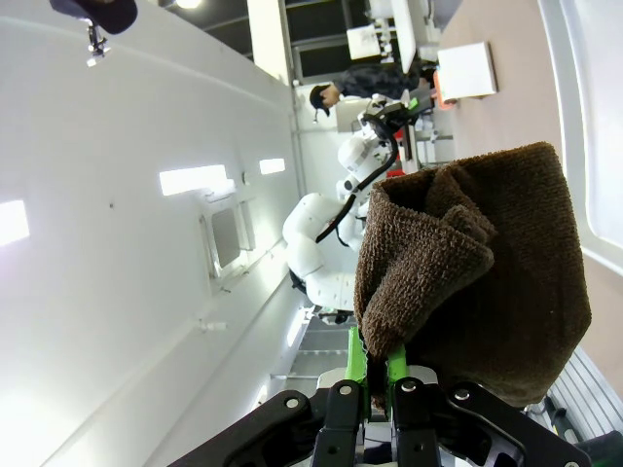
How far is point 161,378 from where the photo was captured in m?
2.224

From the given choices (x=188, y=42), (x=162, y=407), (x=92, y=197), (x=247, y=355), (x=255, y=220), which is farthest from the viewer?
(x=255, y=220)

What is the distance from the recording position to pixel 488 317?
0.412 feet

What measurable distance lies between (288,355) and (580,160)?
4.699 meters

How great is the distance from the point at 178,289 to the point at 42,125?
1572mm

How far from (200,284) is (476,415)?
117.97 inches

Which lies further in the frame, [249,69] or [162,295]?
[249,69]

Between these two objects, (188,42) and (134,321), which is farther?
(188,42)

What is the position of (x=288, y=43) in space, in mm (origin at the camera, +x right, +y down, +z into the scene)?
(-322, -3716, 5851)

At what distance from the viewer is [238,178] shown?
12.817 feet

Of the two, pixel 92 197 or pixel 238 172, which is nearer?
pixel 92 197

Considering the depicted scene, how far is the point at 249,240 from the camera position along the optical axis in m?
3.896

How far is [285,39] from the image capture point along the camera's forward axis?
18.491ft

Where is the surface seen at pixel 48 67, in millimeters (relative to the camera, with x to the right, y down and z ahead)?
(-1468, -1007, 1453)

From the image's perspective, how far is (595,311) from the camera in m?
0.312

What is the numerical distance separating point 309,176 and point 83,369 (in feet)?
18.248

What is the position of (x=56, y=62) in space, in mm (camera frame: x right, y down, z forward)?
(-1460, -1065, 1514)

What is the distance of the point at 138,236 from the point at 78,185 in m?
0.603

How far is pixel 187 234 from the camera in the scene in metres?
2.818

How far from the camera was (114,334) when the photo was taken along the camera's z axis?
1.877 meters

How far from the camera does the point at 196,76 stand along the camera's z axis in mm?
3138

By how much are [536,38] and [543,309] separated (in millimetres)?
454

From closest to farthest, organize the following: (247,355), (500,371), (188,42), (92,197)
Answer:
(500,371)
(92,197)
(188,42)
(247,355)
